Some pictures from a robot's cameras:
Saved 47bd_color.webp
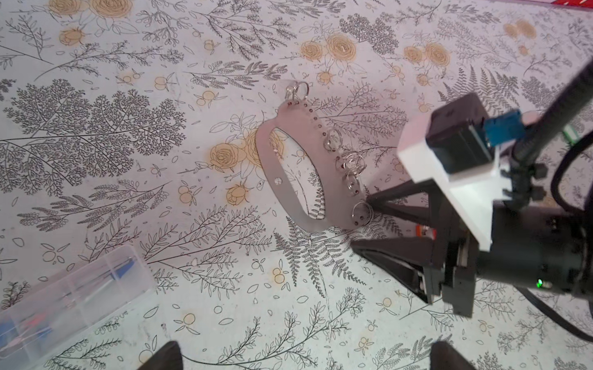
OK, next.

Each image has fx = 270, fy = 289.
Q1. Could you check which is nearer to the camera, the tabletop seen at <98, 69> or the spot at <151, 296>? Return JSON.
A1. {"estimate": "spot at <151, 296>"}

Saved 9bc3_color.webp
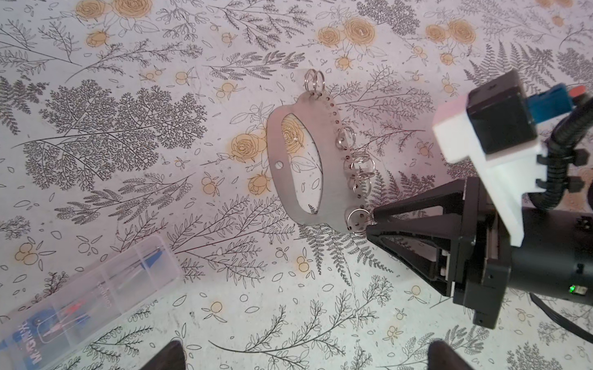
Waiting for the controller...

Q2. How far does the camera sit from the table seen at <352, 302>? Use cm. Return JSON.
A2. {"estimate_cm": 23.6}

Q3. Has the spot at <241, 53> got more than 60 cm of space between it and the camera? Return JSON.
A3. {"estimate": false}

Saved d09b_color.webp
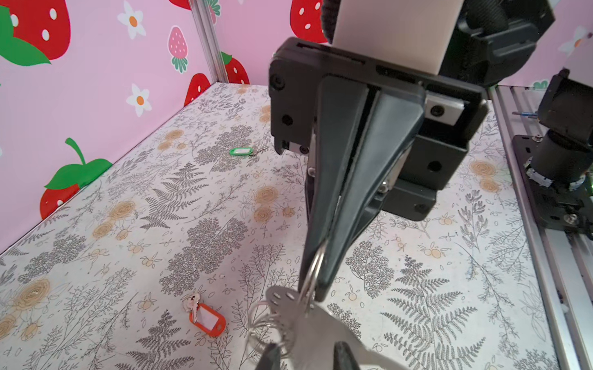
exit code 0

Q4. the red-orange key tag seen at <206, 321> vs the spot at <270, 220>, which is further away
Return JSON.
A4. {"estimate": "spot at <270, 220>"}

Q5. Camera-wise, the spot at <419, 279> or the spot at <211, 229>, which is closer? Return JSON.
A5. {"estimate": "spot at <419, 279>"}

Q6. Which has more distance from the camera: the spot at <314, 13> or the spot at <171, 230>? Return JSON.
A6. {"estimate": "spot at <314, 13>"}

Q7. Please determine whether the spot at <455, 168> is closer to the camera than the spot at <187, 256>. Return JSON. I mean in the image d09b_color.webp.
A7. {"estimate": true}

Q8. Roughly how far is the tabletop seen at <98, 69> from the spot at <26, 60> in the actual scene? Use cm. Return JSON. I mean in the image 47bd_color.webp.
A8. {"estimate_cm": 5.8}

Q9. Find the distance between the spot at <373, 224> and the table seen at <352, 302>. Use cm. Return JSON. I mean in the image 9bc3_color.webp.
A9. {"estimate_cm": 6.8}

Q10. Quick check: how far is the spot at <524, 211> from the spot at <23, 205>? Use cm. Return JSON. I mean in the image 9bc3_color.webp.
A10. {"estimate_cm": 38.9}

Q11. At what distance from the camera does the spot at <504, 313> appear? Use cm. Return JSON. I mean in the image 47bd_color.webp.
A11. {"estimate_cm": 27.5}

